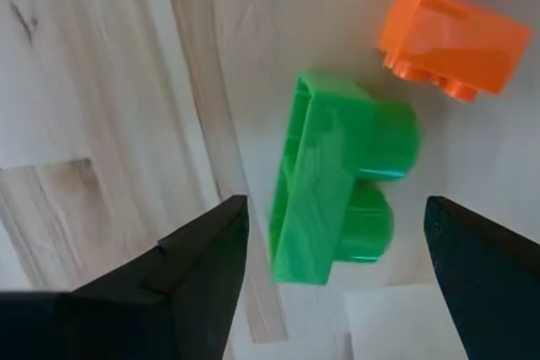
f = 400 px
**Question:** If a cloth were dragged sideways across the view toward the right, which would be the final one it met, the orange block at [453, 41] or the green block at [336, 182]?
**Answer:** the orange block

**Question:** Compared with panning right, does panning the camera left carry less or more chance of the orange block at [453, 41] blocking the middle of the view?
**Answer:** less

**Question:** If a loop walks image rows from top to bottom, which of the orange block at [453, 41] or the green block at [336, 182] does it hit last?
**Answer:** the green block

